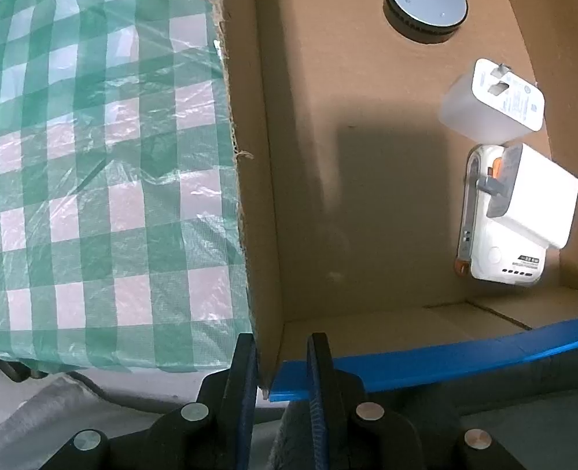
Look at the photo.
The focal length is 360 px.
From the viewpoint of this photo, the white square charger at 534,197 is 171 mm away.
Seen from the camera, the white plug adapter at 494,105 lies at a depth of 169 mm.
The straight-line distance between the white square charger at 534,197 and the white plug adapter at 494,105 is 58 mm.
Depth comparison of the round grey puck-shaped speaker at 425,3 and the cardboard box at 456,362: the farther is the round grey puck-shaped speaker.
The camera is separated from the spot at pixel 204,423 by 70 mm.
